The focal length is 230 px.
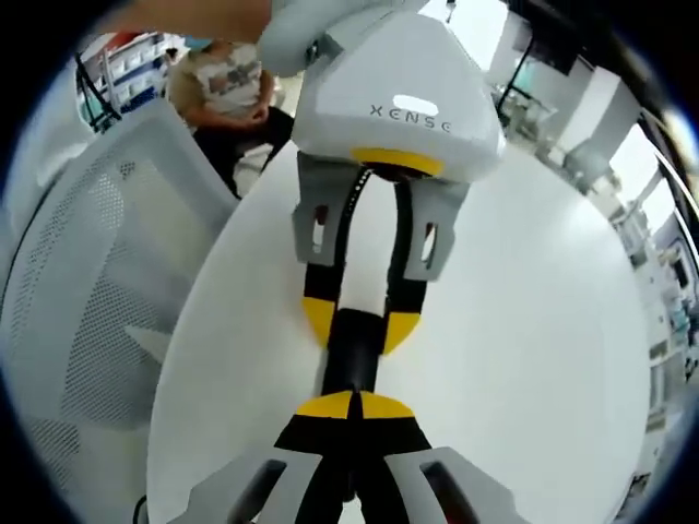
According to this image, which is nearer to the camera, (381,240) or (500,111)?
(381,240)

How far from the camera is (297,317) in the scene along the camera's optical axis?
0.179m

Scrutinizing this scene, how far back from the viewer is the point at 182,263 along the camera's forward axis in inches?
9.25

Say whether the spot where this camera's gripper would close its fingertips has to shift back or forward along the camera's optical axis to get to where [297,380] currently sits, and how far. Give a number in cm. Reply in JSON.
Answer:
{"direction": "forward", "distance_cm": 3.0}

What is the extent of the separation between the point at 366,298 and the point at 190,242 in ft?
0.712

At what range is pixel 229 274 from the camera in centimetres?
18.8

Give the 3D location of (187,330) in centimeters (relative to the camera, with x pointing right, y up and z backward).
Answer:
(-14.2, -4.3, -16.0)

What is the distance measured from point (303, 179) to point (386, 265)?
0.122 m

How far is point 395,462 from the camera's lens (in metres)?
0.049

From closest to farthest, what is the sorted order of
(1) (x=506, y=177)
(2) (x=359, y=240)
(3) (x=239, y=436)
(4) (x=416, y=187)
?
(4) (x=416, y=187) < (3) (x=239, y=436) < (2) (x=359, y=240) < (1) (x=506, y=177)

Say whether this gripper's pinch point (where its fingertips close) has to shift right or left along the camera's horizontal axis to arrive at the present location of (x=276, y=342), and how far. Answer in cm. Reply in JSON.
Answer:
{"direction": "left", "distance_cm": 7.0}

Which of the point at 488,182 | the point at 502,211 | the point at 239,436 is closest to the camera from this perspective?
the point at 239,436

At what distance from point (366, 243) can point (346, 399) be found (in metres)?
0.152

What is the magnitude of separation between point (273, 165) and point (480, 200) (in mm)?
286

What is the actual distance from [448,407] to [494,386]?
5.4 cm

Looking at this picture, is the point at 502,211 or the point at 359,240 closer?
the point at 359,240

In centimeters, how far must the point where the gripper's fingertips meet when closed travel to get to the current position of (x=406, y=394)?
5.7

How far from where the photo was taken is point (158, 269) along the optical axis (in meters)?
0.212

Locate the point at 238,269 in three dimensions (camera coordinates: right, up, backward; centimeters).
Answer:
(-10.2, 1.0, -19.1)

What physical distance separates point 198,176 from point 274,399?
0.712ft

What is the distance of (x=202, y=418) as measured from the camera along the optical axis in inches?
5.12

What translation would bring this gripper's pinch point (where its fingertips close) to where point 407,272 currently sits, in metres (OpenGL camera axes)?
(0.020, 0.060, -0.002)

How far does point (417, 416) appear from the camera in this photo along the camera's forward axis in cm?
15.4

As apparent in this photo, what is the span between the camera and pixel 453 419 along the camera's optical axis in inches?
6.05

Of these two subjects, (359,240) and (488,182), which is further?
(488,182)

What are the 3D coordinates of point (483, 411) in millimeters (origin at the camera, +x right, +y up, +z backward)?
(117, -117, -158)

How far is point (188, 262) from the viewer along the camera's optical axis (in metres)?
0.239
